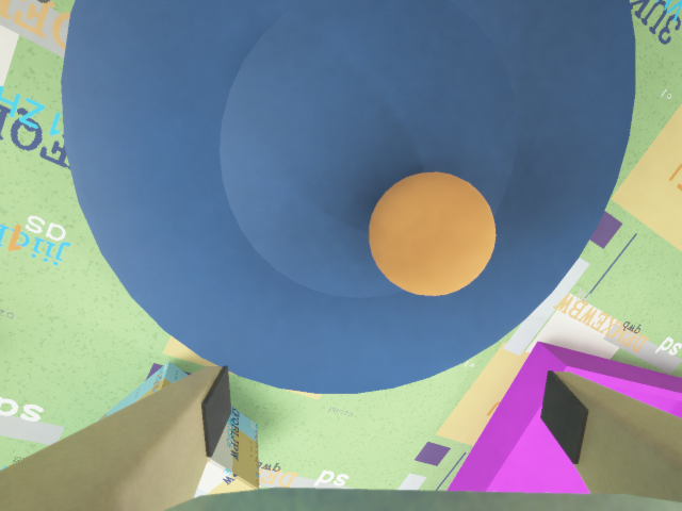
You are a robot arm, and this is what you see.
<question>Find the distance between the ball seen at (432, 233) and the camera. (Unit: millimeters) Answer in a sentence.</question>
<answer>The distance between the lens and the ball seen at (432, 233) is 127 mm.</answer>
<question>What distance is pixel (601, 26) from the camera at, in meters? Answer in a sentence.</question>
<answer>Pixel (601, 26) is at a depth of 0.148 m.</answer>
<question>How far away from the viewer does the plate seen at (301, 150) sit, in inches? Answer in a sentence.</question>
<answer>The range from the camera to the plate seen at (301, 150) is 5.9 in.</answer>
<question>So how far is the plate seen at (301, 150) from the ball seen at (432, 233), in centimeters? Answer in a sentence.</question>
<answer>The straight-line distance between the plate seen at (301, 150) and the ball seen at (432, 233) is 5.9 cm.</answer>
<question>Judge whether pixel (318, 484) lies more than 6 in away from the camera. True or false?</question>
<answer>true</answer>
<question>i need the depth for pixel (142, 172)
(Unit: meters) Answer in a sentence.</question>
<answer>The estimated depth of pixel (142, 172) from the camera is 0.134 m.</answer>
